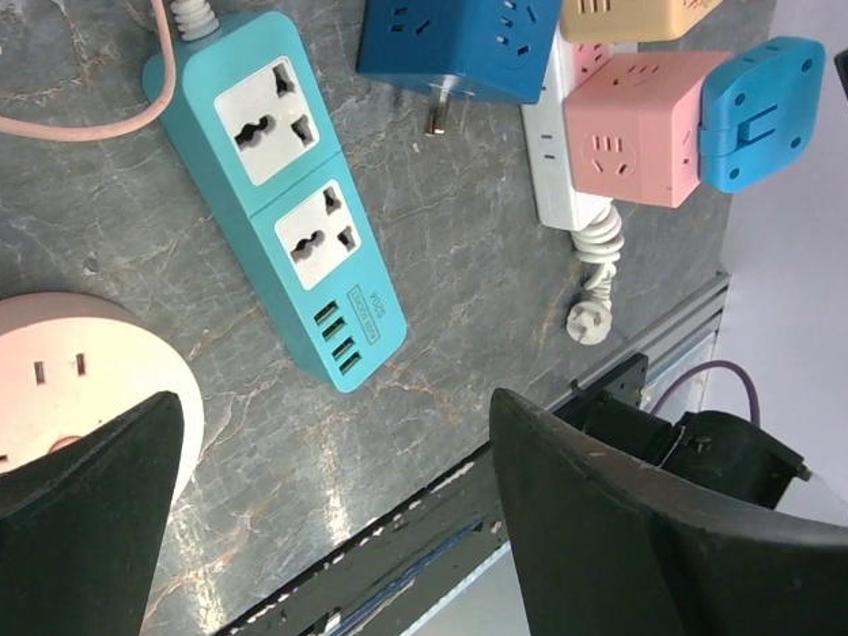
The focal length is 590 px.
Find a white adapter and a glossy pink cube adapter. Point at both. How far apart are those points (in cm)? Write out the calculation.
White adapter: at (45, 363), depth ≈ 18.4 cm
Glossy pink cube adapter: at (633, 108), depth ≈ 28.7 cm
Offset in the image plane ≈ 26.5 cm
Depth offset = 28.7 − 18.4 = 10.3 cm
Total distance = √(offset in the image plane² + depth offset²) = √(26.5² + 10.3²) = 28.4 cm
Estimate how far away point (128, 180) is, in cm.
21.1
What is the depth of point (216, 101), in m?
0.191
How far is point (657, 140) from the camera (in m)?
0.287
